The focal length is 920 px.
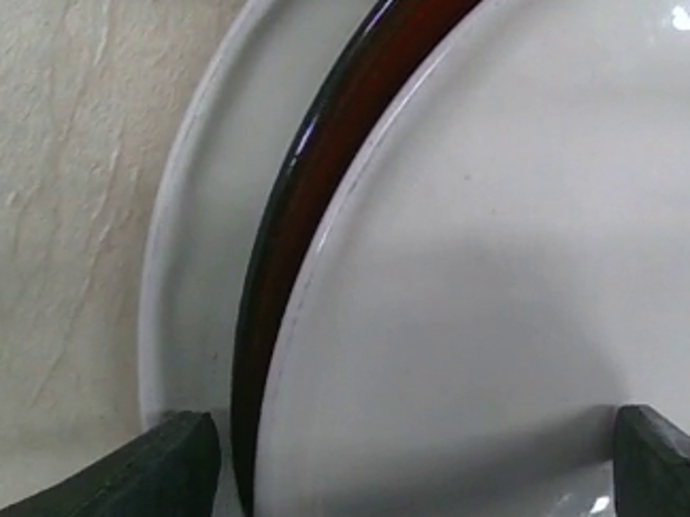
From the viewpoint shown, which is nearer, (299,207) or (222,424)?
(299,207)

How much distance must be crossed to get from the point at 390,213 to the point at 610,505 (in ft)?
0.207

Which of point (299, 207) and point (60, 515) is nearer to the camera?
point (60, 515)

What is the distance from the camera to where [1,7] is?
0.492ft

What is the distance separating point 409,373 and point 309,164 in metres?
0.035

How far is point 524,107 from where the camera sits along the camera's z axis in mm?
133

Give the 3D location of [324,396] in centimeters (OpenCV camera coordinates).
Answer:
(-0.3, 2.0, 13.7)

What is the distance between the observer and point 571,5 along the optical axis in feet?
0.425

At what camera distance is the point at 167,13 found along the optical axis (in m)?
0.154

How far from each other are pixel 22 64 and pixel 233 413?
65 millimetres

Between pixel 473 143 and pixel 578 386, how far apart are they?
0.043 meters

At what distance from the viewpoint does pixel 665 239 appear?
0.464 ft

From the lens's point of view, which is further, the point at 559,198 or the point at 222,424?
the point at 222,424

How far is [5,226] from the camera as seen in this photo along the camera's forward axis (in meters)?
0.159

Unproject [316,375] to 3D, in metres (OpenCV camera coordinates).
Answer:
(-0.004, 0.017, 0.136)

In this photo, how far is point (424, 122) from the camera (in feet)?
0.429

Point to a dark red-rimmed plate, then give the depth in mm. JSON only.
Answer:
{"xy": [388, 54], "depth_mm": 135}

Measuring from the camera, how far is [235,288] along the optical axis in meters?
0.163
